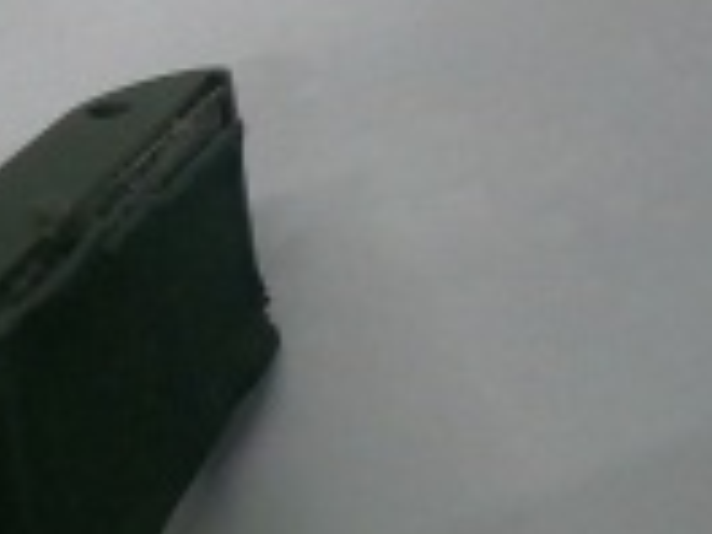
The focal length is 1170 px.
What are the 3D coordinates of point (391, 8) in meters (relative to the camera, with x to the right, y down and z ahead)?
(0.004, -0.026, 0.116)

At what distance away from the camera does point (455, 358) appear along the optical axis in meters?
0.10

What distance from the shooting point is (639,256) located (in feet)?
0.34

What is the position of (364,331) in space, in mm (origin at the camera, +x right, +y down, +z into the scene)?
(1, 6, 108)

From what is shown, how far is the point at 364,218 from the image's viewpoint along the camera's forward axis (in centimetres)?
11.1

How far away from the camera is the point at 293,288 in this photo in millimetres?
110

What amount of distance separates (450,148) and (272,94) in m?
0.02

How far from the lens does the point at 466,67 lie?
113mm

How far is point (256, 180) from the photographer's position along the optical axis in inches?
4.51

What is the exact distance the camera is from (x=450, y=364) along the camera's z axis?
105 millimetres

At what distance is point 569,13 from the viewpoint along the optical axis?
11.3 centimetres

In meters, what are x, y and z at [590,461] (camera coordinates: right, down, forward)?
(0.020, 0.017, 0.100)

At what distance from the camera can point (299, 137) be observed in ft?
0.38
